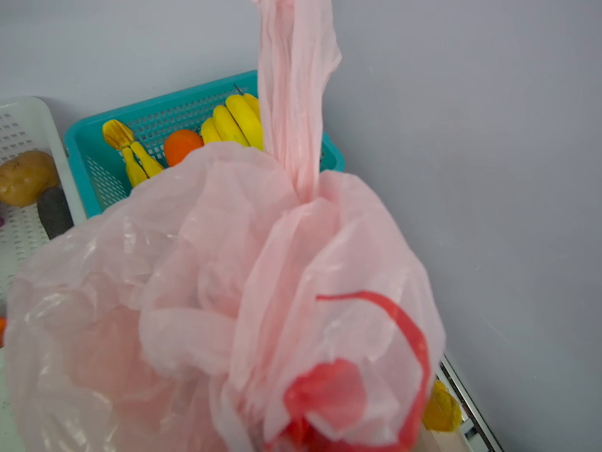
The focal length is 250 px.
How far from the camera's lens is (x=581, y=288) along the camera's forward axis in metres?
0.265

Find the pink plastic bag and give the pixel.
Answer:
(228, 281)

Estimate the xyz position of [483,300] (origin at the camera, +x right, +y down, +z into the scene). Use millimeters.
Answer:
(245, 94, 360)

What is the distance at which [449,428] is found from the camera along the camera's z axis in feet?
0.553

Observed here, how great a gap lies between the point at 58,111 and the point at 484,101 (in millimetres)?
605

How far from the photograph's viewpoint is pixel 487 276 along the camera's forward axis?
0.343 m

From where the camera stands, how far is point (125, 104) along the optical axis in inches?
16.84

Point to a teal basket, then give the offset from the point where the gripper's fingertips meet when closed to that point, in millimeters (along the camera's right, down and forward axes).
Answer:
(172, 117), offset (-217, -223, 325)

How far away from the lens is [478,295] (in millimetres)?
364

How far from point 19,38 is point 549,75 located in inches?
23.74

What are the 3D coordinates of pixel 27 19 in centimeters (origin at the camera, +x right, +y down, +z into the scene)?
(-35.0, -24.7, 29.5)

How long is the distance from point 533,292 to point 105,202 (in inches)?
20.88

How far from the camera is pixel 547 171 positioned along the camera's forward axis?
10.06 inches

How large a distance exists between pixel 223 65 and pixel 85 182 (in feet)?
0.999

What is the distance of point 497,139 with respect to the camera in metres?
0.282

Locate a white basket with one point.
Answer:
(1,112)

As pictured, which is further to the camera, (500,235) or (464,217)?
(464,217)

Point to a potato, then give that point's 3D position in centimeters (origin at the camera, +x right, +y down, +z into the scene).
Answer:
(22, 177), at (-40.0, -6.4, 33.7)

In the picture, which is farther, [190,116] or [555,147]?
[190,116]

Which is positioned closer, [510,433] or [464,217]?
[464,217]

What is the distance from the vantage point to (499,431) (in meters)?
0.413
